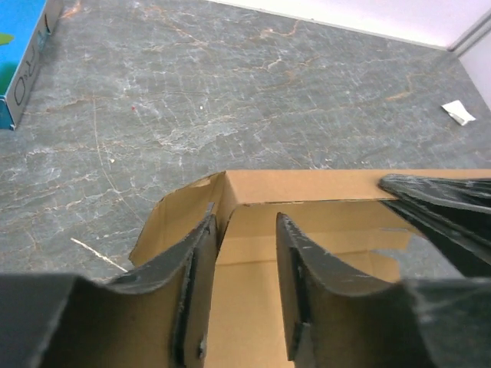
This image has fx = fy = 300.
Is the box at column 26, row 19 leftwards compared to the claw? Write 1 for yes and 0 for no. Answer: 1
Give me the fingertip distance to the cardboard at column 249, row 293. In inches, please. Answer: 5.2
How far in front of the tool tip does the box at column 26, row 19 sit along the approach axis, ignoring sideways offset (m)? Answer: 0.227
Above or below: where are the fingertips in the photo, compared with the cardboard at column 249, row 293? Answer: above
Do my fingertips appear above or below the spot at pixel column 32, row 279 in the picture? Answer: above
